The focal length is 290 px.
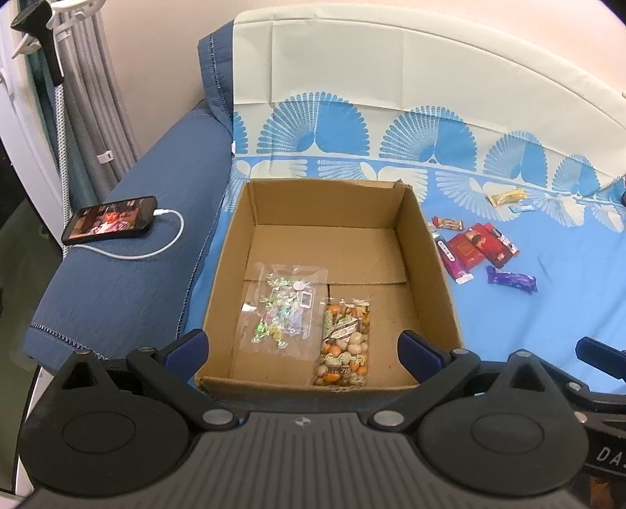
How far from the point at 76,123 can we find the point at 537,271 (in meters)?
1.217

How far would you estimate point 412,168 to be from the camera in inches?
26.11

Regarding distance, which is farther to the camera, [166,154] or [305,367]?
[166,154]

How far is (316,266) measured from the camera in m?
0.481

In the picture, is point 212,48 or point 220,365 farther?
point 212,48

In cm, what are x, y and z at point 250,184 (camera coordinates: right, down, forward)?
(-9.4, -13.2, 47.7)

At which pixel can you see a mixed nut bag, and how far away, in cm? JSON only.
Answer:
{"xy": [346, 345], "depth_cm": 36.2}

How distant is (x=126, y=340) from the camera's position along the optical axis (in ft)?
0.951

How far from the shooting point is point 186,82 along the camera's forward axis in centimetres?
75.7

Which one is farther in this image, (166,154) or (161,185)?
(166,154)

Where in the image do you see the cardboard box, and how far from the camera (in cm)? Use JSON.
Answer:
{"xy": [430, 251], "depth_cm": 38.1}

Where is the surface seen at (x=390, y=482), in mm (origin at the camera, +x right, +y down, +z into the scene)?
(15, 40, 40)

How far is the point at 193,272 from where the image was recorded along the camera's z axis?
465 mm

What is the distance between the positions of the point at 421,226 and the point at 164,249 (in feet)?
1.205

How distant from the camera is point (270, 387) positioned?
0.839ft

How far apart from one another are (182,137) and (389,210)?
0.467 m

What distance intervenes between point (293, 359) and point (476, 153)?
0.683 m

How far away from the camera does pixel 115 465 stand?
3.7 cm

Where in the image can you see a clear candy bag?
(282, 313)

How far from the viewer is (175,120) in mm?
860
